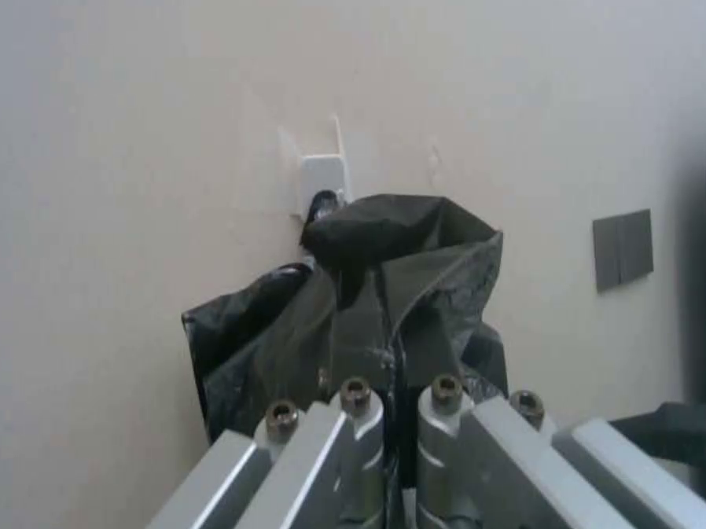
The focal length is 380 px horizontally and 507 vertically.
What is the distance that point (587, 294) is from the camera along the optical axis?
1.907 feet

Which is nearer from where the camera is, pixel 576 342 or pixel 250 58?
pixel 250 58

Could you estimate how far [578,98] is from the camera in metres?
0.552

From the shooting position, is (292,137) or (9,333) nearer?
(9,333)

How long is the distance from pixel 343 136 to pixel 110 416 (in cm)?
26.2

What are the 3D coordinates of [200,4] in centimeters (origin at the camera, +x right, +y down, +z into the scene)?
(-12.4, -15.8, 30.9)

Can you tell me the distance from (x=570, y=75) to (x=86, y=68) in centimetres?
57.6

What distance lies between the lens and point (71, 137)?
0.271 metres

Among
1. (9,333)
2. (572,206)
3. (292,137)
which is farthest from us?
(572,206)

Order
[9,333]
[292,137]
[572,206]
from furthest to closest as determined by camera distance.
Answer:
[572,206]
[292,137]
[9,333]

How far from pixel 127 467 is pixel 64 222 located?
0.144 metres

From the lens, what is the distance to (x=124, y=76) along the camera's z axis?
286mm

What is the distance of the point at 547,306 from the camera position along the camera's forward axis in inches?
21.05

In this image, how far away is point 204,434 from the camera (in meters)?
0.317

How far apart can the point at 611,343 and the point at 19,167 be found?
75.3 cm

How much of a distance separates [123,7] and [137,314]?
0.576 ft

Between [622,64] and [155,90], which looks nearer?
[155,90]

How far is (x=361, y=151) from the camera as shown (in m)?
0.378

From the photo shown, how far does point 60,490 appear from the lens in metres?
0.270

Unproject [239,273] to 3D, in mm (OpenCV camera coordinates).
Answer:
(-96, 6, 323)

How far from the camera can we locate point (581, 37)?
0.552m

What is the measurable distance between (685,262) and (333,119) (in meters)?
0.741

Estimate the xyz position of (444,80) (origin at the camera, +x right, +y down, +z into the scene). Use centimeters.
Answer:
(10.3, -15.5, 43.1)
